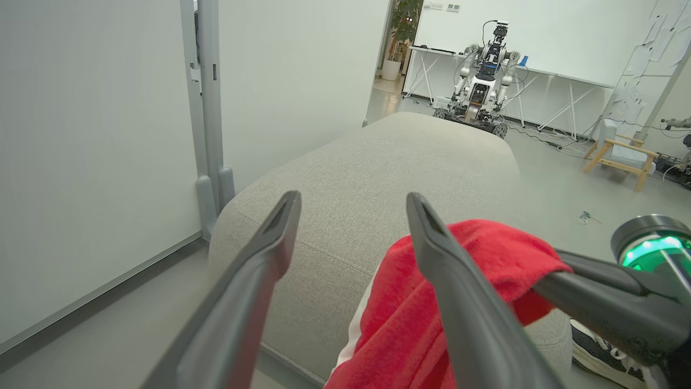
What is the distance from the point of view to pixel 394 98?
3.759 meters

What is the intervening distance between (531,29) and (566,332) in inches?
140.59

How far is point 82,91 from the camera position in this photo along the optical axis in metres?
0.390

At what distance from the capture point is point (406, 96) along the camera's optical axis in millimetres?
3874

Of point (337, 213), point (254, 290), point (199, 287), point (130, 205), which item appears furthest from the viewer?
point (199, 287)

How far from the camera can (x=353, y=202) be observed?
1.400 feet

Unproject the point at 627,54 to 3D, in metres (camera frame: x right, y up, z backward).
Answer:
(2.745, 1.275, -2.440)

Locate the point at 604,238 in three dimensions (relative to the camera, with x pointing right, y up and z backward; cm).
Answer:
(122.8, -26.0, -121.3)

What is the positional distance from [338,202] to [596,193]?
6.857 ft

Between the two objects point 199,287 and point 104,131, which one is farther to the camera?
point 199,287

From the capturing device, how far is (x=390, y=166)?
0.557 metres

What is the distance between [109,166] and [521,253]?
619mm

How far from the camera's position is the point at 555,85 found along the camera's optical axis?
2879 millimetres

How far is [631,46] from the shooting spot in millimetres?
2402

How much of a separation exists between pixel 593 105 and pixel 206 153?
376.7cm

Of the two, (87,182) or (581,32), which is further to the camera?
(581,32)

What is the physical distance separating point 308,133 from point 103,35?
0.675 metres

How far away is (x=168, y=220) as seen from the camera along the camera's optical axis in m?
0.606

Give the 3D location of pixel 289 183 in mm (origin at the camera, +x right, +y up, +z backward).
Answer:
(-101, 1, -455)

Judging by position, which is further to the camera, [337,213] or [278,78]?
[278,78]

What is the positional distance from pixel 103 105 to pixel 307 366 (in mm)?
543

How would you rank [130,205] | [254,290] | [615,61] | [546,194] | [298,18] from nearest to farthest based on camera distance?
[254,290]
[130,205]
[298,18]
[546,194]
[615,61]

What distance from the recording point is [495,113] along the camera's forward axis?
216.8cm
